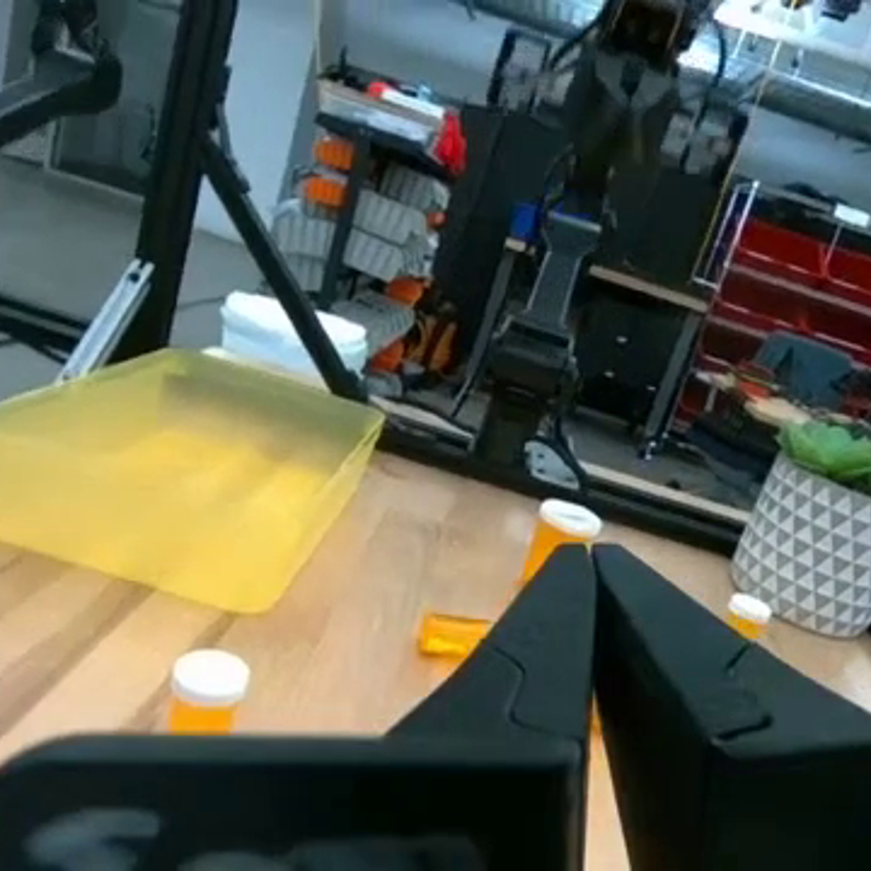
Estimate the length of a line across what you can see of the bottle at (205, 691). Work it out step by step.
Real size ≈ 2.5 cm
Opposite edges: (173, 688), (245, 695)
Apparent size = √((245 − 173)² + (695 − 688)²) = 72 px
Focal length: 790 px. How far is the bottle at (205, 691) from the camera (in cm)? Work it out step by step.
Depth = focal length × real size / apparent size = 790 × 2.5 / 72 = 27.4 cm
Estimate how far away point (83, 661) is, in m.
0.356
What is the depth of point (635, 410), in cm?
409.6
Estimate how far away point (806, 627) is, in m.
0.654
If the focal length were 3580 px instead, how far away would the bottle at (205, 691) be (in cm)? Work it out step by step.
Depth = focal length × real size / apparent size = 3580 × 2.5 / 72 = 124.3 cm
